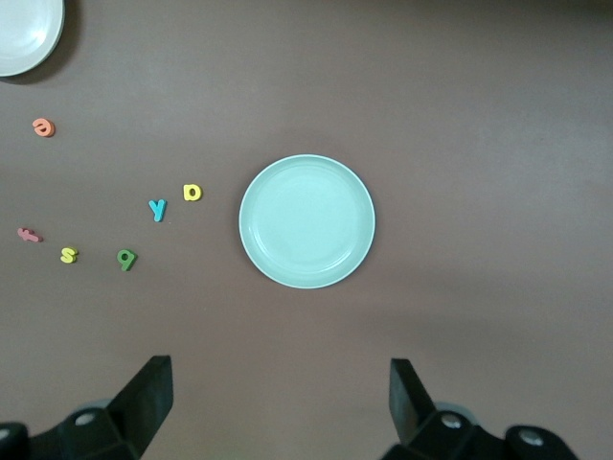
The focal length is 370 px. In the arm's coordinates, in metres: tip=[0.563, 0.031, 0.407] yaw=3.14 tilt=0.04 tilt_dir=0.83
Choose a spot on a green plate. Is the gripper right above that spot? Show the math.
Green plate: at (306, 221)
Going straight down, the gripper lands at: (306, 232)
Gap right in the image ~ 0.002 m
Gap up in the image ~ 0.016 m
Image right, in the arm's axes = (cos(yaw), sin(yaw)) = (cos(3.14), sin(3.14)) = (-1.000, 0.002)
Image up, in the arm's axes = (-sin(yaw), cos(yaw)) = (-0.002, -1.000)
Move = gap right * image right + gap up * image up = 0.002 * (-1.000, 0.002) + 0.016 * (-0.002, -1.000) = (-0.002, -0.016) m
Goal = tip + move = (0.563, 0.031) + (-0.002, -0.016) = (0.561, 0.015) m
Length of the move = sqrt((-0.002)**2 + (-0.016)**2) = 0.016 m
Lined up (within 0.02 m)? 0.016 < 0.02, so yes
